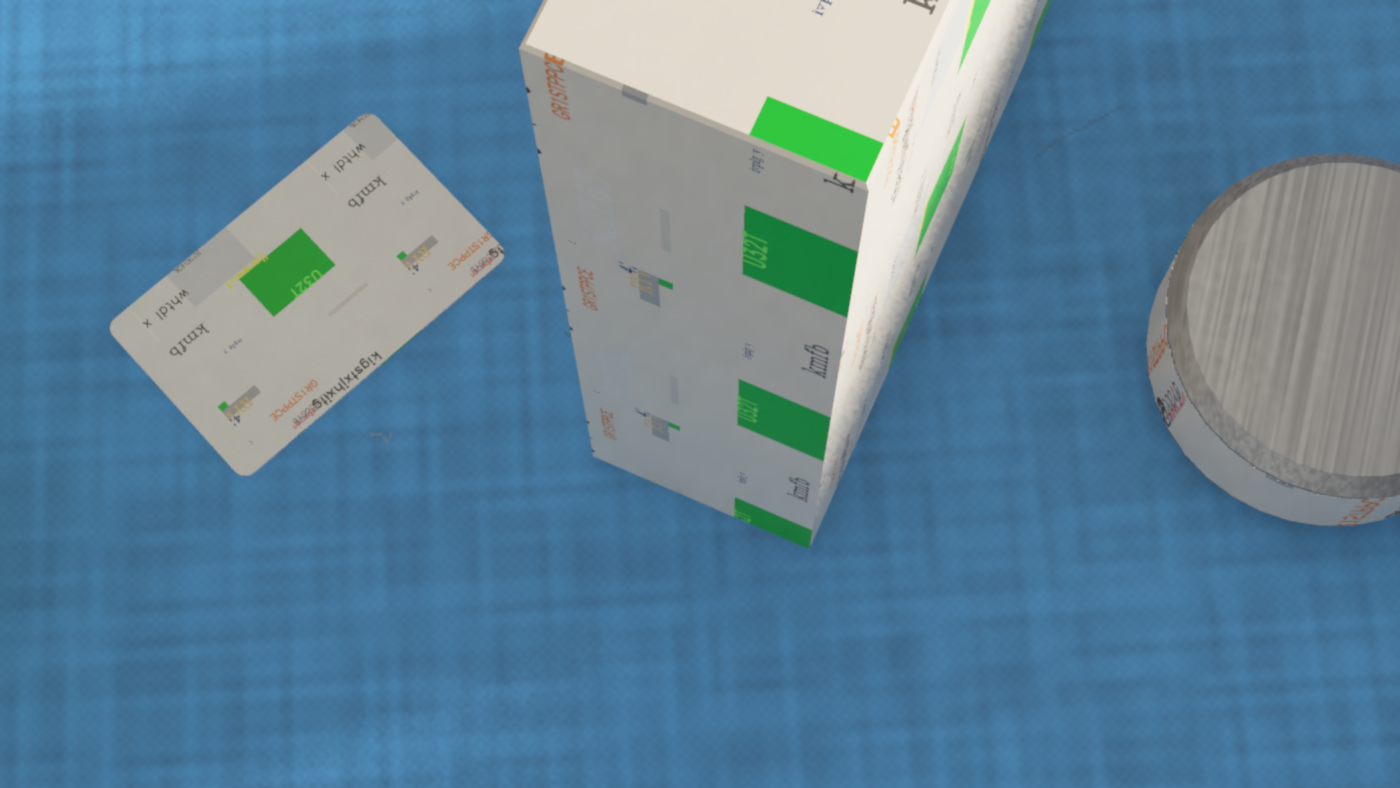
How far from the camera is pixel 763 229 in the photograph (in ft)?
1.246

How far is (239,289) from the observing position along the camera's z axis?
1.918 ft

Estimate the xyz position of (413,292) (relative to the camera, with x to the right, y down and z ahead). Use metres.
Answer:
(-0.071, -0.025, 0.584)

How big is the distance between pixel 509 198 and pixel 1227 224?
0.177m

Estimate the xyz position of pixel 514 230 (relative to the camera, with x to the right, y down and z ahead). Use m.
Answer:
(-0.047, -0.041, 0.590)

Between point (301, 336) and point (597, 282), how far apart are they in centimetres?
15.9

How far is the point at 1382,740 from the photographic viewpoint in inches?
21.69

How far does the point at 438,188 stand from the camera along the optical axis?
592 mm

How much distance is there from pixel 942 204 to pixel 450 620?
6.06 inches

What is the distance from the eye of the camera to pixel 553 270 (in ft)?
1.924

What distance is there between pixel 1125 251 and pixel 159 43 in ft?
0.827

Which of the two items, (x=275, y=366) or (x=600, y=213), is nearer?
(x=600, y=213)

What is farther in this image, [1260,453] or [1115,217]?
[1115,217]

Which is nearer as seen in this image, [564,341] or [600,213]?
[600,213]

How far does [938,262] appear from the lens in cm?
58.7

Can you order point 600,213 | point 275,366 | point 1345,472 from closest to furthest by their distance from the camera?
point 600,213
point 1345,472
point 275,366

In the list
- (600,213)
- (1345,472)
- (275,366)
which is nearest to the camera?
(600,213)

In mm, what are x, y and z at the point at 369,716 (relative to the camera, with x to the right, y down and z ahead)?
(-78, 76, 554)

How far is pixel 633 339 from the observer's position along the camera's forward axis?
0.467 m

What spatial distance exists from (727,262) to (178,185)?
238 mm

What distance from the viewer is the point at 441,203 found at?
591 millimetres

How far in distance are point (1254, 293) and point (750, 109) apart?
0.761 ft

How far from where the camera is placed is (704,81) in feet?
1.152
